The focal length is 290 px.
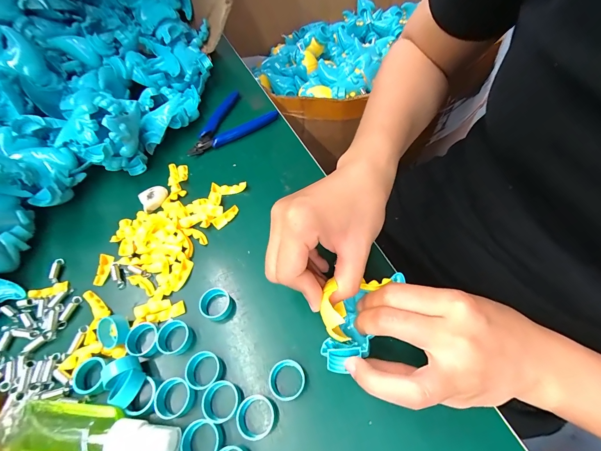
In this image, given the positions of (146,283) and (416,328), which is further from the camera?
(146,283)

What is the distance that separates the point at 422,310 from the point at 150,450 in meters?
0.195

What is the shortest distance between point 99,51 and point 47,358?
0.379 meters

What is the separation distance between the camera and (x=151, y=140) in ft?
1.130

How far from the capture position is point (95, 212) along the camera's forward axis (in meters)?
0.360

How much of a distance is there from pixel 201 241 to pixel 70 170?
0.572ft

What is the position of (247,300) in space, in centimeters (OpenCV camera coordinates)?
(-4.6, 6.5, 25.2)

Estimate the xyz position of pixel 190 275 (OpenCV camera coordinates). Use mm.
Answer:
(-102, 46, 268)

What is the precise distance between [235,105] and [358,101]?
18.2cm

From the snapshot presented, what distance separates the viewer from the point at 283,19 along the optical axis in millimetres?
932

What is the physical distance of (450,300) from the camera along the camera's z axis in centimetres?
18.0

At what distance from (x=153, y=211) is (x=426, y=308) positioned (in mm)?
278

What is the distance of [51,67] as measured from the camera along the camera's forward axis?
378mm

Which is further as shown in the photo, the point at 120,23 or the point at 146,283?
the point at 120,23

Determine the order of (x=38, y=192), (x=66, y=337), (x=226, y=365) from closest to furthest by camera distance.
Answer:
(x=226, y=365)
(x=66, y=337)
(x=38, y=192)

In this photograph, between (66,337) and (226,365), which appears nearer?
(226,365)

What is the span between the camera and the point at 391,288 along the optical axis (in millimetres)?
192

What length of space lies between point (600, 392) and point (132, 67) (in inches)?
22.44

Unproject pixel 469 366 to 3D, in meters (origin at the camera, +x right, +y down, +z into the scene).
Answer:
(0.097, 0.081, 0.168)

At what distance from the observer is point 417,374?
6.50 inches

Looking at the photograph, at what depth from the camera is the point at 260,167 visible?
33.0 cm

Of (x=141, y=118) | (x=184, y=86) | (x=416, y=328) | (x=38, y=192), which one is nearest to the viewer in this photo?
(x=416, y=328)

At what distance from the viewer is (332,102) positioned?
0.434 meters
